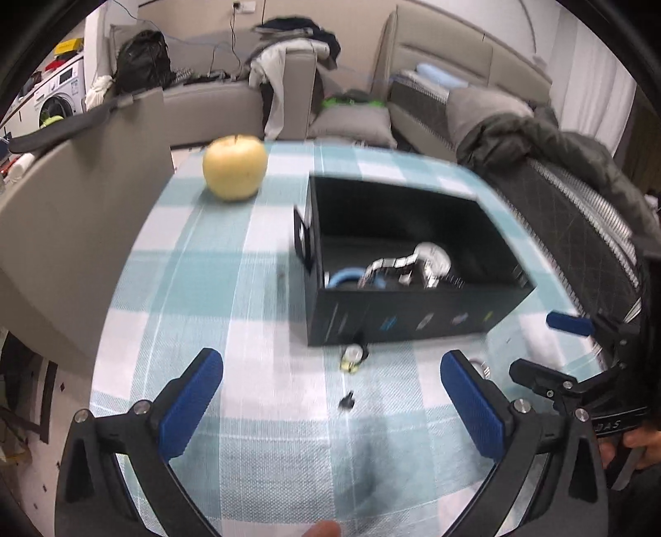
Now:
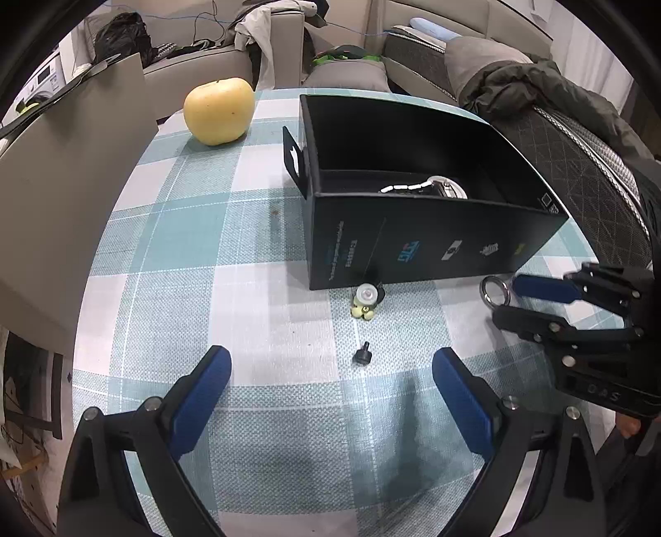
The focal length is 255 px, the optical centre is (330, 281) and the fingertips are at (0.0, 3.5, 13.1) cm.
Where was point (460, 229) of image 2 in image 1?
[433, 305]
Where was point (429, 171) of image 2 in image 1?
[418, 238]
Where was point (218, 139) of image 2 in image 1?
[232, 195]
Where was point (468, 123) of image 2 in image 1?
[456, 201]
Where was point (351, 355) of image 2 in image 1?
[338, 401]
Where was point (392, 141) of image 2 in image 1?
[387, 216]
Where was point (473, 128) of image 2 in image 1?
[460, 204]
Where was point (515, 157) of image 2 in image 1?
[495, 232]
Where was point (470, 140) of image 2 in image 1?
[457, 214]
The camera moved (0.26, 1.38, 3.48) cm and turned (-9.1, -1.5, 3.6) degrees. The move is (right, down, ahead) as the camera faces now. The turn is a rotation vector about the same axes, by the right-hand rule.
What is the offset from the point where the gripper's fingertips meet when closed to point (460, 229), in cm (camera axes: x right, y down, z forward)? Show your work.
Match in image 1: (433, 305)
Lens distortion: too large to triangulate
Depth by eye ≈ 11.2 cm
Right of the camera ≈ 6.4 cm
Down from the camera ≈ -2.6 cm
From the fingertips = (right, down, depth) − fingertips = (6.4, -2.6, 11.2) − (0.0, 3.5, 13.1) = (6.4, -6.1, -1.9) cm
Would the fingertips close on that exact spot? no
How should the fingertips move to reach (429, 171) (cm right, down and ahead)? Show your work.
Match in image 1: (418, 238)
Lens distortion: too large to triangulate
Depth by eye ≈ 21.2 cm
Right of the camera ≈ 9.4 cm
Down from the camera ≈ -10.4 cm
From the fingertips = (right, down, depth) − fingertips = (9.4, -10.4, 21.2) − (0.0, 3.5, 13.1) = (9.4, -13.9, 8.1) cm
Would the fingertips close on that exact spot? no
